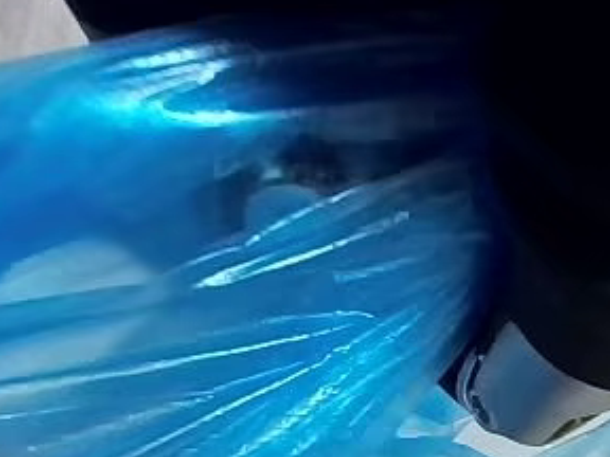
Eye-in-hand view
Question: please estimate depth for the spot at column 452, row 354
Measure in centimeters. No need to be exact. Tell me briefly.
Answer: Close to 9 cm.

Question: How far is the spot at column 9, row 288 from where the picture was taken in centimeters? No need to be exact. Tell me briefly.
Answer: It's 9 cm away.

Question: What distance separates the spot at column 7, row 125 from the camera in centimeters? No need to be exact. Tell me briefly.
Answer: Maybe 8 cm.

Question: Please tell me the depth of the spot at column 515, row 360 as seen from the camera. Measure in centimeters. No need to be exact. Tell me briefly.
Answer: About 8 cm.

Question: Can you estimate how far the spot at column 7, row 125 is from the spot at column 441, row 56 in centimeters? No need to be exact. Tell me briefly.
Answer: They're about 5 cm apart.

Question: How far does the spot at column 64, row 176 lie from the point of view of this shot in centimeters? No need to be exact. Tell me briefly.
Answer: That's 8 cm.

